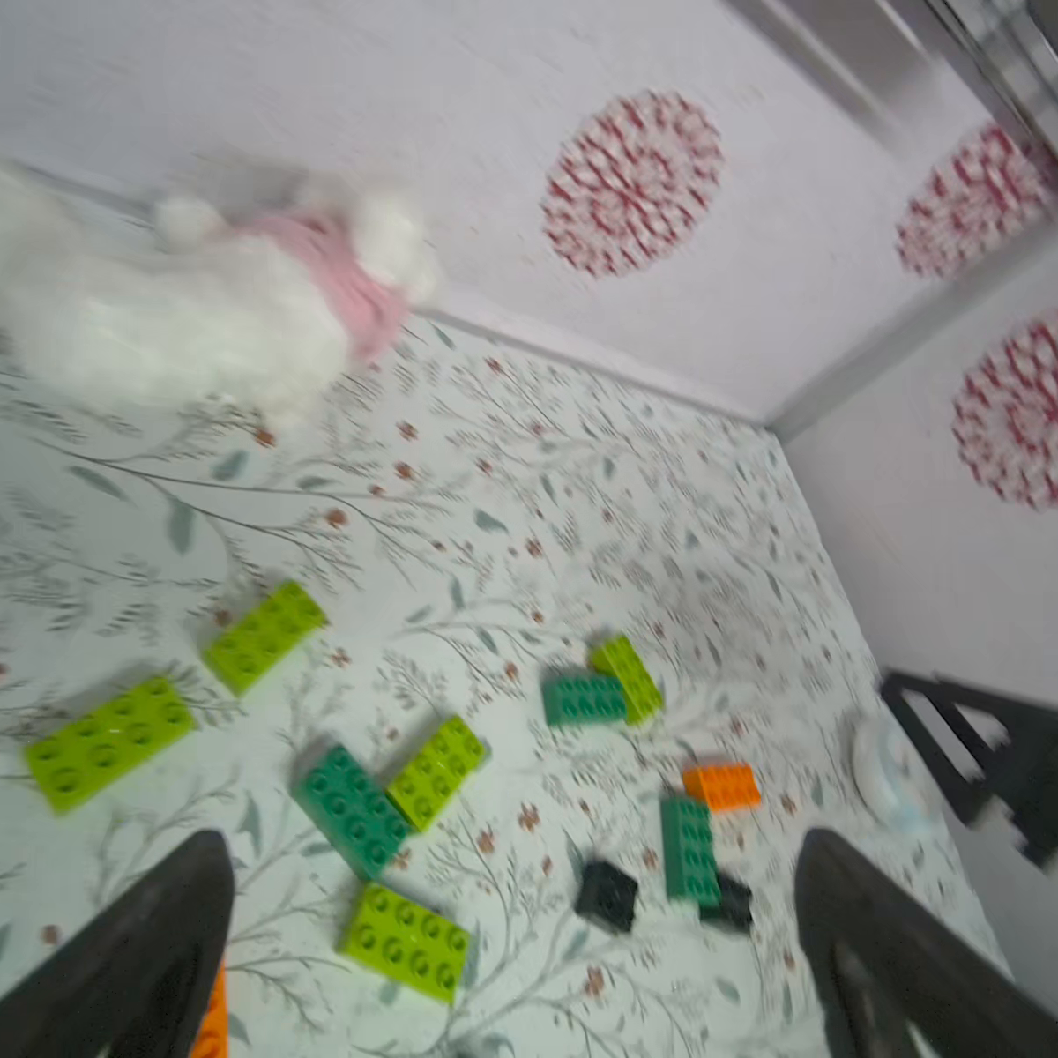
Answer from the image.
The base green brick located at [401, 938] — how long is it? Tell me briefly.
It comes to about 6.6 centimetres.

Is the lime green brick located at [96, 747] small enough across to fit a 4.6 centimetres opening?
Yes.

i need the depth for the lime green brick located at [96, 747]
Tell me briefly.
Approximately 27.9 centimetres.

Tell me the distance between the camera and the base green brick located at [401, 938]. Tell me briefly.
Somewhere near 31.3 centimetres.

